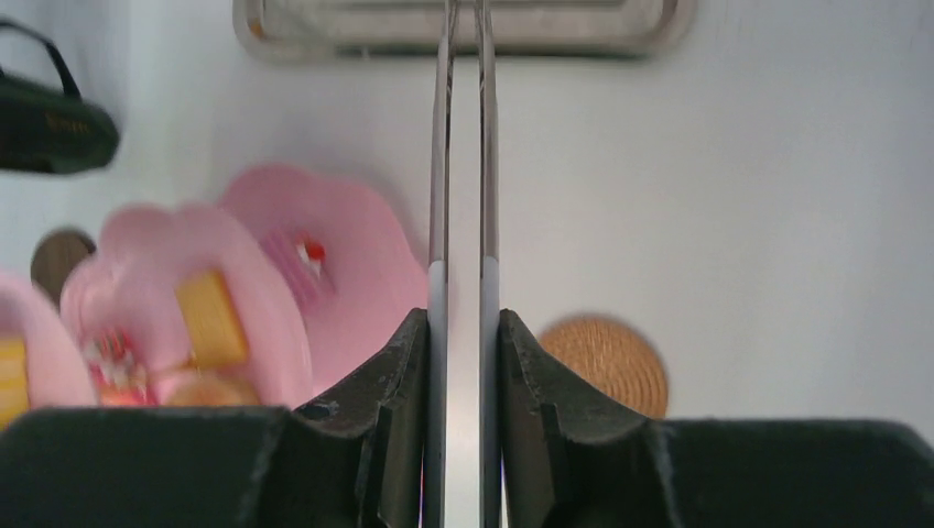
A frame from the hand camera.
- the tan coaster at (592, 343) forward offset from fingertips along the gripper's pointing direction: 8 centimetres
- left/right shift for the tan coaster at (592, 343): right by 9 centimetres
